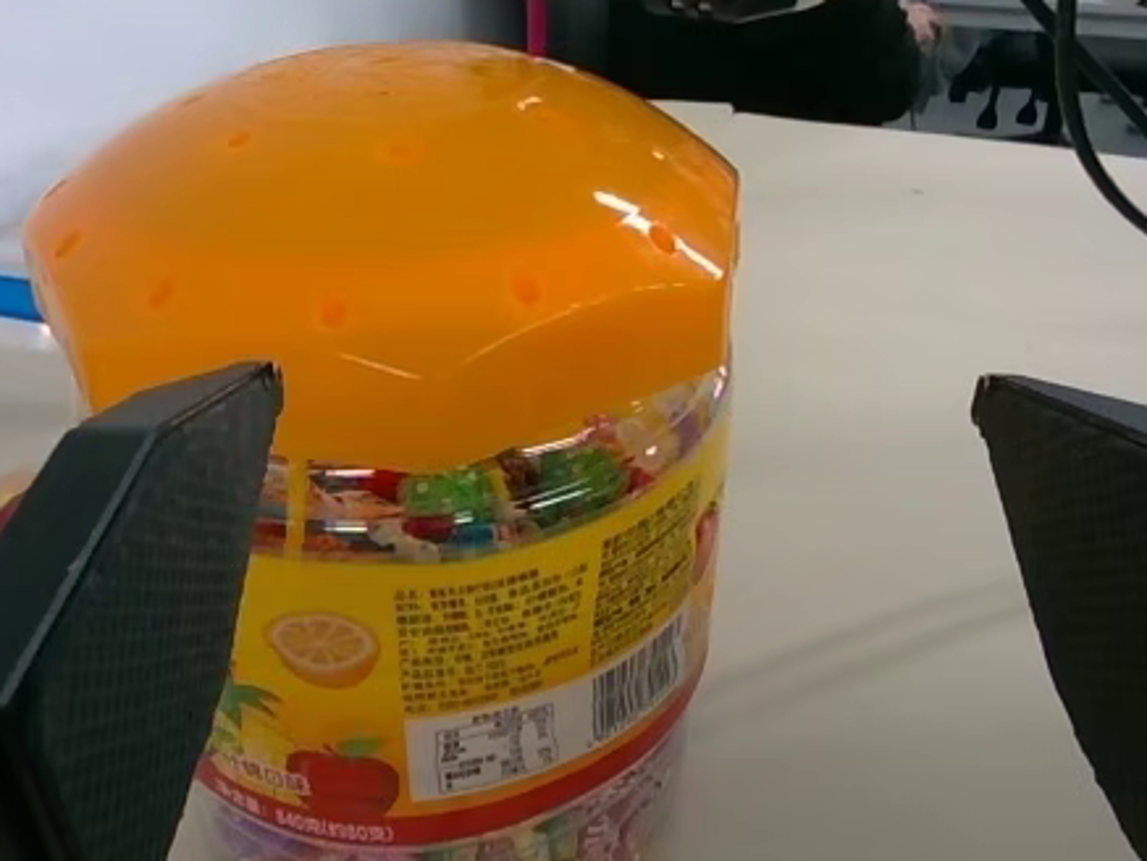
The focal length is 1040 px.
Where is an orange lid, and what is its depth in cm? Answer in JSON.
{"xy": [473, 242], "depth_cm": 15.7}
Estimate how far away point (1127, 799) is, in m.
0.076
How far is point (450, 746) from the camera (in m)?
0.178
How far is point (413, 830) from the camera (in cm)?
18.8
